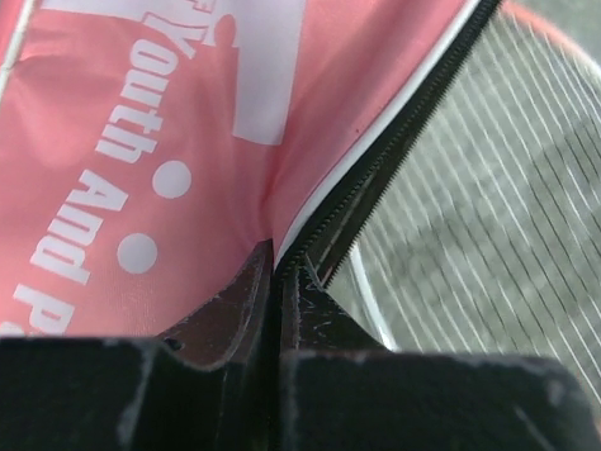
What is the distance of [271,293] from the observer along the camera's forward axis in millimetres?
106

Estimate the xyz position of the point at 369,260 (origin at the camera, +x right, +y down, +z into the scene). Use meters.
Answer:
(0.034, 0.017, 0.244)

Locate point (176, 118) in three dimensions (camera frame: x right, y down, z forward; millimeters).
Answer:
(-43, -38, 173)

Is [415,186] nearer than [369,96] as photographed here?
No

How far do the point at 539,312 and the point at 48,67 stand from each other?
0.921 feet

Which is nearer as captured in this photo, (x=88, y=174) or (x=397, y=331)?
(x=88, y=174)

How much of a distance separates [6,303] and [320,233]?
11.2 cm

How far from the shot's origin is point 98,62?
171 mm

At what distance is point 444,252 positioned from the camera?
0.261 meters

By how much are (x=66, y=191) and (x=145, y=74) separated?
49 mm

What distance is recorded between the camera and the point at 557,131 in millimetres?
285

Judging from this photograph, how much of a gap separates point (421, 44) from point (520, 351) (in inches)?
8.79

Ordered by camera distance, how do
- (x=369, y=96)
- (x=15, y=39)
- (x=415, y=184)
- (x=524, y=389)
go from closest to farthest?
(x=524, y=389), (x=369, y=96), (x=15, y=39), (x=415, y=184)

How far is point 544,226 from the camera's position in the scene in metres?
0.288

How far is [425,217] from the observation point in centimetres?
25.4

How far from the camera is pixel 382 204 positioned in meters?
0.243

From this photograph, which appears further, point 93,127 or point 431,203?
point 431,203

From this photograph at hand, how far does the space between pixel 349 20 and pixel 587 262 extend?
0.239m

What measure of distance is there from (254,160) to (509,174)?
0.552 ft

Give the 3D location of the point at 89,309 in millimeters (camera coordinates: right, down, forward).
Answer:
(-71, 28, 169)

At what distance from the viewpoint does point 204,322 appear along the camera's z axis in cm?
8.9

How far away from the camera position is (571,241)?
0.976 feet

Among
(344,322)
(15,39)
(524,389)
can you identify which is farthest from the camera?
(15,39)
